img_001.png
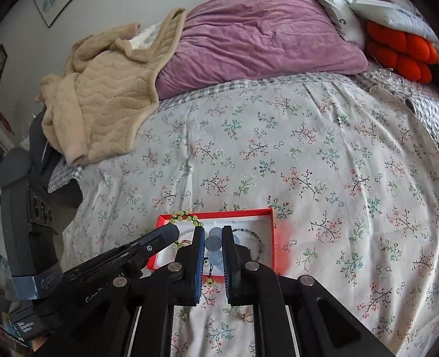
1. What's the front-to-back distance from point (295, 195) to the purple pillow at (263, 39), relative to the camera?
6.9 in
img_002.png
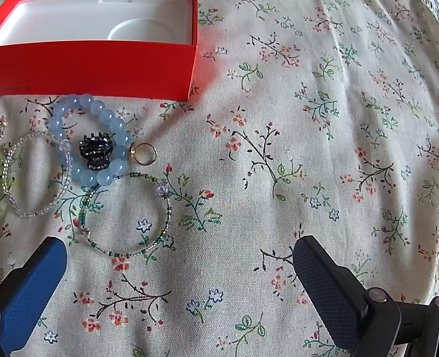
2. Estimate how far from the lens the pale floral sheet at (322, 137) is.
8.5 in
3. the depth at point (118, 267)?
6.1 in
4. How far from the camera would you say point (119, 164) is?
7.1 in
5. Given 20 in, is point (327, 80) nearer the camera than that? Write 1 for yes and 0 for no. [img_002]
1
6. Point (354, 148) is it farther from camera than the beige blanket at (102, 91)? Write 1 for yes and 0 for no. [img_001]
0
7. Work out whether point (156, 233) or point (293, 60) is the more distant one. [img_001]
Point (293, 60)
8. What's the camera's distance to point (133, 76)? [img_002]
6.9 in
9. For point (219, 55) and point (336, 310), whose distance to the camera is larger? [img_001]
Point (219, 55)
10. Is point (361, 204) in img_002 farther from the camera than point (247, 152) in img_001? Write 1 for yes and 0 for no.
0
